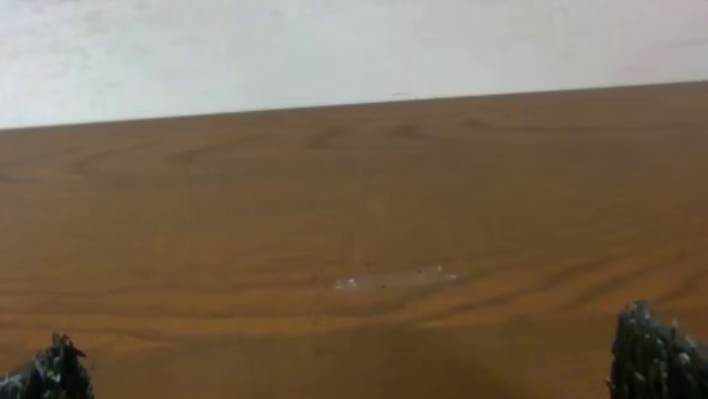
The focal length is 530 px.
The surface at (391, 65) appears at a camera distance of 590 mm.
The image puts the surface at (20, 236) at a depth of 414 mm.
As the crow flies, the surface at (358, 328) to the surface at (20, 236) is 291 mm.
The surface at (482, 315) lies at roughly 333 mm from the camera.
From the viewpoint, the surface at (570, 64) is farther than the surface at (520, 220) by approximately 192 mm.
Of the surface at (508, 44) and the surface at (358, 328), the camera is farther from the surface at (508, 44).
The estimated distance from the surface at (508, 44) to the surface at (482, 315) is 365 mm.
